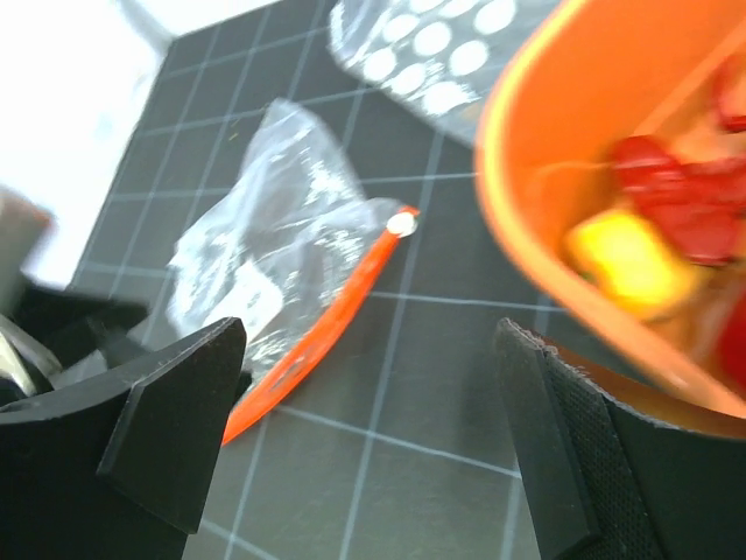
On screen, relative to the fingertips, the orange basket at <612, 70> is higher.
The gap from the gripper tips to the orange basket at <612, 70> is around 6.7 in.
